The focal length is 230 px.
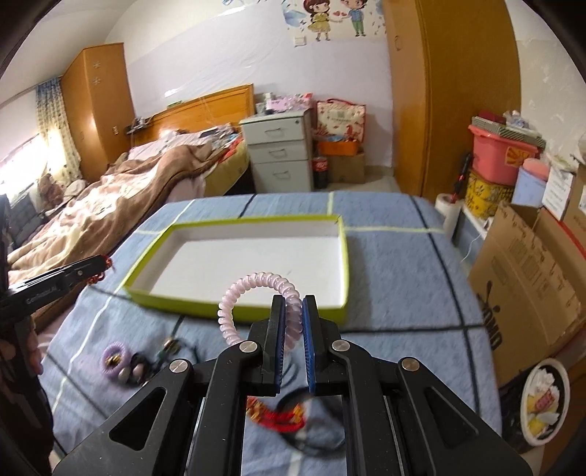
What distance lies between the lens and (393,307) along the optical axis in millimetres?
209

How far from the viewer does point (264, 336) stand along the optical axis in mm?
83

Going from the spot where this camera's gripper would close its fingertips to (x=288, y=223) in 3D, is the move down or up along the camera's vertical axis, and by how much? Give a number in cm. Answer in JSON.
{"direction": "up", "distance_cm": 6.7}

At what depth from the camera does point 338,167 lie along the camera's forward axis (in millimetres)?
1513

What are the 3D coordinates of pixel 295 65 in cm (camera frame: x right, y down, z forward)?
(3.1, -135.0, 128.6)

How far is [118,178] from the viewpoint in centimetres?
116.5

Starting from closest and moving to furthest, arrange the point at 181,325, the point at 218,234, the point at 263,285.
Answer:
the point at 263,285 < the point at 181,325 < the point at 218,234

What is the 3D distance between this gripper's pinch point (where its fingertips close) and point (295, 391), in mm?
82

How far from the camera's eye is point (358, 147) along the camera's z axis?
144.1cm

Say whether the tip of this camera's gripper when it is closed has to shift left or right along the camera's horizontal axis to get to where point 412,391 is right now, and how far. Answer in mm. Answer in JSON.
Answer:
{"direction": "right", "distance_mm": 33}

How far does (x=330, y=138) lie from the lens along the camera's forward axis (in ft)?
4.71

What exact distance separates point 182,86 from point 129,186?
1266mm

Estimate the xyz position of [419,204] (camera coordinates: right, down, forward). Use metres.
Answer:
(0.227, -0.074, 0.351)

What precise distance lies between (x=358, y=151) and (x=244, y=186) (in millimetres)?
867

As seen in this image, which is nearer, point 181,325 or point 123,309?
point 181,325

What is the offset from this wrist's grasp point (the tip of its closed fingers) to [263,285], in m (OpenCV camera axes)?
(-0.018, -0.013, 0.007)

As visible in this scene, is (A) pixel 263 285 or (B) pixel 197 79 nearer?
(A) pixel 263 285

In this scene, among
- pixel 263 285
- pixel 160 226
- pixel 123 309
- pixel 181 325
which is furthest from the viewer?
pixel 160 226

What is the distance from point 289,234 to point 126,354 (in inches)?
10.54

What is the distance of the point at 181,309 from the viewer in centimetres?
22.4

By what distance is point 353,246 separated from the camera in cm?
29.1

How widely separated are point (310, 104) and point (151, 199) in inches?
48.30

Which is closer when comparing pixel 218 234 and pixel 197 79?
pixel 218 234

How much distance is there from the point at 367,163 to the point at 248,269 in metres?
1.67

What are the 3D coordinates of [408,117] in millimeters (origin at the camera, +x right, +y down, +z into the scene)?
(634, -697, 958)

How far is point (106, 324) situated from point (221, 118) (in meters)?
1.77

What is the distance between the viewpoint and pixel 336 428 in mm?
129
